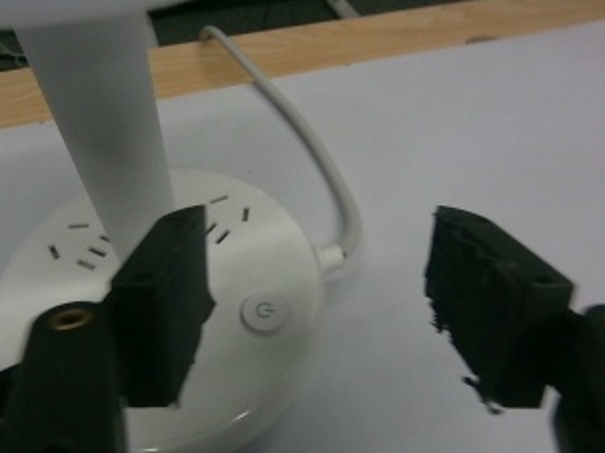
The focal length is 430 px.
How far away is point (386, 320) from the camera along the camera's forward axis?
184mm

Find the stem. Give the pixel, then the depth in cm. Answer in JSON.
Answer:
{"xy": [104, 124], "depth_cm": 9.2}

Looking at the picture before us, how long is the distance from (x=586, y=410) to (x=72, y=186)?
0.729 ft

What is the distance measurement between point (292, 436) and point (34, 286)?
105 millimetres

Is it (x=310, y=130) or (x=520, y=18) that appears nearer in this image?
(x=310, y=130)

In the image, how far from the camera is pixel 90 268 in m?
0.153

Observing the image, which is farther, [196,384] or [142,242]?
[196,384]

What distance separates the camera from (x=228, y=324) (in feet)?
0.475

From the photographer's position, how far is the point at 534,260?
80mm

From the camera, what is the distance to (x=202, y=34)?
1.072 ft

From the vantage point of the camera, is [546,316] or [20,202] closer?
[546,316]

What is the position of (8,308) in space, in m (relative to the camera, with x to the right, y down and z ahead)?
(-0.100, 0.028, 0.141)

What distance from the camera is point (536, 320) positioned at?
7.4 cm

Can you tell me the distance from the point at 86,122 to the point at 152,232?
0.028 m

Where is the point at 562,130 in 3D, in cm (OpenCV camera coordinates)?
(16.0, -5.9, 27.5)

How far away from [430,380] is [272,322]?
0.227ft

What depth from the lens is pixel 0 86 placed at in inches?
11.30

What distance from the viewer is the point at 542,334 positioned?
0.246 feet

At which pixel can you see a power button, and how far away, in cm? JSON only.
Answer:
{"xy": [262, 312], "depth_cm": 14.8}
